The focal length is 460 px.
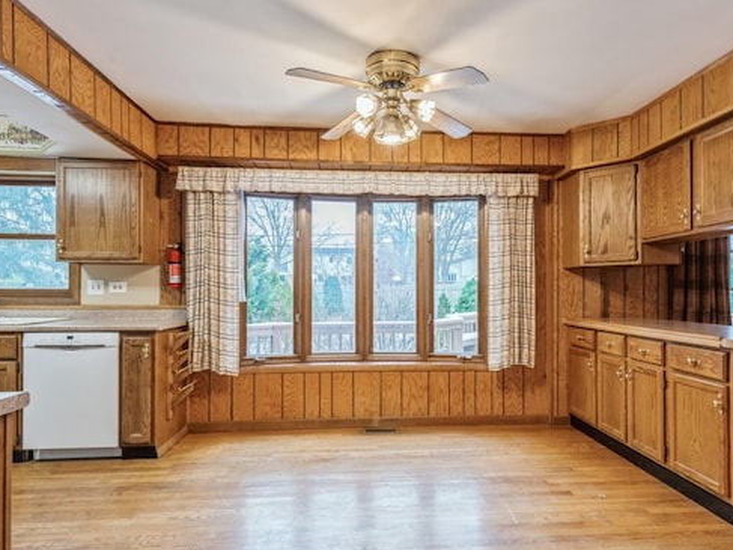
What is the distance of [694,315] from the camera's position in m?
3.49

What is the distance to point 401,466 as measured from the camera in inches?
116

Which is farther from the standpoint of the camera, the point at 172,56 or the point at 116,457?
the point at 116,457

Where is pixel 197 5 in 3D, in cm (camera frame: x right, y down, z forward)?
(-71, -115, 199)

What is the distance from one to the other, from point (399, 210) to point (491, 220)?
769mm

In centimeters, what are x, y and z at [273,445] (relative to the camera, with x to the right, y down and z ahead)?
(-67, 123, 339)

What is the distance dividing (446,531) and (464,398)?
1.67 m

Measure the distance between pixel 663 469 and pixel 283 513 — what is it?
2203 millimetres

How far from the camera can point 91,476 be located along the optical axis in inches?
114

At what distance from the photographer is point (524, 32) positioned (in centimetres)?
213

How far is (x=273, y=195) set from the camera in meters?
3.83

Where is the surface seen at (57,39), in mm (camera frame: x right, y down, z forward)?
(-1471, -1124, 2280)

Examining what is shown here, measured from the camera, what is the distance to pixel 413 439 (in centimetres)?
345

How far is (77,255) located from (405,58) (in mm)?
2714

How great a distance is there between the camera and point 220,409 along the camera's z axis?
3.75m

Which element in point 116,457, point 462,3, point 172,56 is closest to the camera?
point 462,3

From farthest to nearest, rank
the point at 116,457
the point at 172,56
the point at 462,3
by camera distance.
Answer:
the point at 116,457 > the point at 172,56 > the point at 462,3

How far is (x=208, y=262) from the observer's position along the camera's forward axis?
3571 millimetres

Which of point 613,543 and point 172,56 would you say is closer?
point 613,543

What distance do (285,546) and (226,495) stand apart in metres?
0.65

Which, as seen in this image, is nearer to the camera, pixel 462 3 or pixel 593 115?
pixel 462 3

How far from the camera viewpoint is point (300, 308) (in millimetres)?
3877

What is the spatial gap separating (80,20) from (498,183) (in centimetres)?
281
